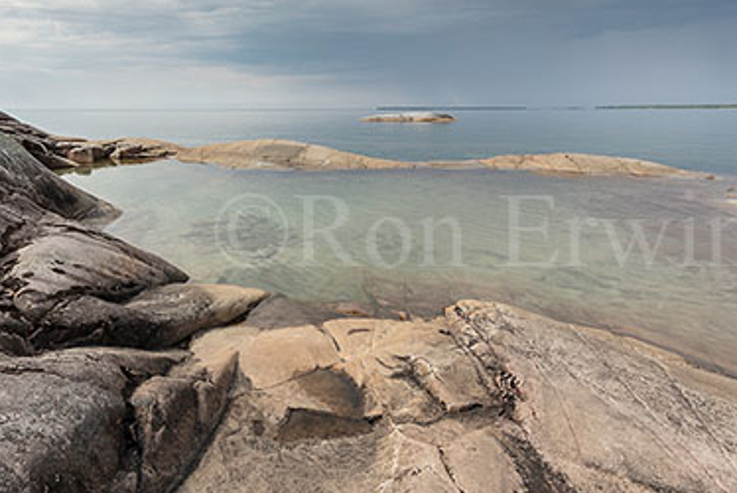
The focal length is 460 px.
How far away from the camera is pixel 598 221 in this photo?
741 inches

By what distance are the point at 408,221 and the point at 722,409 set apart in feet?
37.9

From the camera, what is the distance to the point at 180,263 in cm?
1126

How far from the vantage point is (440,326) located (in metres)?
7.85

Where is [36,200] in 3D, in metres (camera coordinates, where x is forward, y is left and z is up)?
(9.88, 8.36, 1.14)

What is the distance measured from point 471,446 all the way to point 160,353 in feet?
12.5

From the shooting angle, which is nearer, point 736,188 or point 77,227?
point 77,227

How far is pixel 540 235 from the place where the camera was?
1644cm

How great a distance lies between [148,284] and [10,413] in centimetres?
412

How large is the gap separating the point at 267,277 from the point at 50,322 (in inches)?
237

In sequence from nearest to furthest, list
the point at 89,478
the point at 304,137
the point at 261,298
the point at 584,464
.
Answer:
1. the point at 89,478
2. the point at 584,464
3. the point at 261,298
4. the point at 304,137

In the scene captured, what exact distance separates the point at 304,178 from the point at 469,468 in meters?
22.5

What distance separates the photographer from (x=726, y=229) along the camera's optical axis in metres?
18.2

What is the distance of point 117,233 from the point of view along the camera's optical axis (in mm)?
13007

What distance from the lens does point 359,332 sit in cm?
758

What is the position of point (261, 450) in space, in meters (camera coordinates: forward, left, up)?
(5.01, 1.25, -2.16)

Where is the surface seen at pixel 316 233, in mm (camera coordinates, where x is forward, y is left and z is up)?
(14843, 1963, 490)

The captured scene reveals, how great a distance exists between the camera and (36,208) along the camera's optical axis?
8.16 metres

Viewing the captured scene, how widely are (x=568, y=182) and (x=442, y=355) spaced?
77.3ft

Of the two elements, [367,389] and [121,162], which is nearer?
[367,389]

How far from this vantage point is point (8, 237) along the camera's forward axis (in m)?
6.17

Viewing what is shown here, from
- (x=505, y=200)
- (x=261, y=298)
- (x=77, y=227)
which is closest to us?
(x=77, y=227)

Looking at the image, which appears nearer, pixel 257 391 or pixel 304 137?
pixel 257 391
